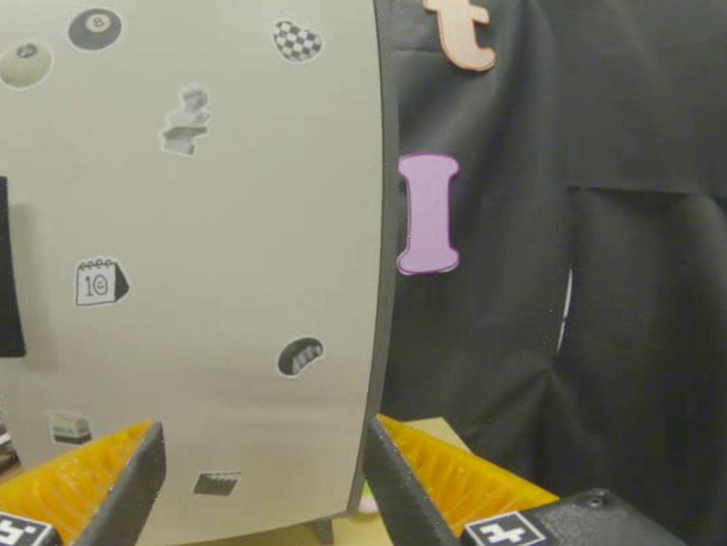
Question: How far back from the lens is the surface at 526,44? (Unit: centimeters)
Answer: around 99.6 centimeters

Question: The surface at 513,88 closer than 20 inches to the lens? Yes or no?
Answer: no

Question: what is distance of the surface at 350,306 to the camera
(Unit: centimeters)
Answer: around 40.0 centimeters

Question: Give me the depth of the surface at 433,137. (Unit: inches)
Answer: around 39.0 inches

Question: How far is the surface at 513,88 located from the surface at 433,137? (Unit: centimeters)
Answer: around 31.1 centimeters

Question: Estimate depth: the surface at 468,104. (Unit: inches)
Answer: around 39.0 inches

